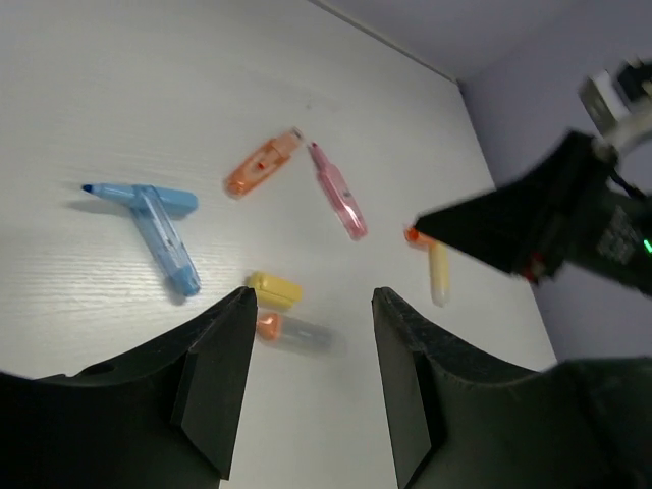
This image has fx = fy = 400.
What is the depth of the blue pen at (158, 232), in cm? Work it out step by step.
Real size ≈ 8.4 cm
Edges: (136, 185), (189, 295)
Size in pixels = √((189 - 136)² + (295 - 185)²) = 122 px
Depth = focal length × real size / size in pixels = 400 × 8.4 / 122 = 27.5 cm
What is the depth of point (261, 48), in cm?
44.9
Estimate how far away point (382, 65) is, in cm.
63.3
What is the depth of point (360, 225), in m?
0.44
